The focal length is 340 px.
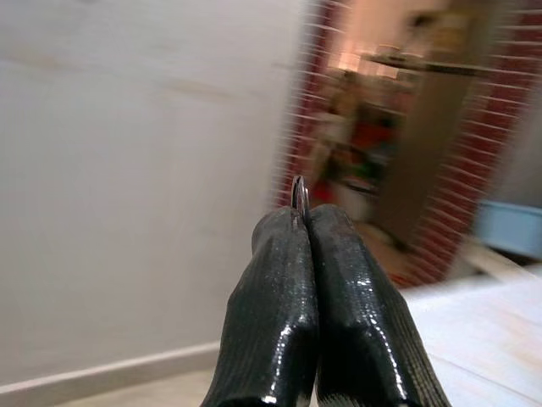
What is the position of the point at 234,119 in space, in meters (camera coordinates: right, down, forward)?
(-0.089, -0.193, 0.840)

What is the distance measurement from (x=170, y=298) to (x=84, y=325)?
0.693ft

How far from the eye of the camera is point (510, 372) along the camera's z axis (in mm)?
242

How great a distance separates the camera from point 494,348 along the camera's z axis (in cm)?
26.4

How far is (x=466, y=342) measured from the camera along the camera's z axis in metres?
0.265

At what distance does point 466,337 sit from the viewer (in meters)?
0.270

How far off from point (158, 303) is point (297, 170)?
1.676 ft

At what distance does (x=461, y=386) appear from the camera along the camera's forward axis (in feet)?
0.732

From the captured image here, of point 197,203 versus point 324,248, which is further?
point 197,203

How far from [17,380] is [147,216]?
50.1cm

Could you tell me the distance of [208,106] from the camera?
0.807 metres

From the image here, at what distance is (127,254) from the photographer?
0.833m

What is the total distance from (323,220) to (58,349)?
993mm

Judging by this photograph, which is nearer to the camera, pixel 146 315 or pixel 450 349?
pixel 450 349

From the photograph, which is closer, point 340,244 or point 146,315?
point 340,244

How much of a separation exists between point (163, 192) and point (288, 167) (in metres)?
0.322

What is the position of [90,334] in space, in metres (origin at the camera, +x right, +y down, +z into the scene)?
(-0.452, 0.339, 0.857)

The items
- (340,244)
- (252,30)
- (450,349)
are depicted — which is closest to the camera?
(340,244)

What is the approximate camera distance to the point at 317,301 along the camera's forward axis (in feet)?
0.205

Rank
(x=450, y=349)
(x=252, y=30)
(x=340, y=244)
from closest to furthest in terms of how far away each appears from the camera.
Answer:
1. (x=340, y=244)
2. (x=450, y=349)
3. (x=252, y=30)

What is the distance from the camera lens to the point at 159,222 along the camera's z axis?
840 millimetres

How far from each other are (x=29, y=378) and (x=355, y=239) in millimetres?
1060

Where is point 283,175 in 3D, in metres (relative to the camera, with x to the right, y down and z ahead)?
(0.033, -0.063, 0.913)
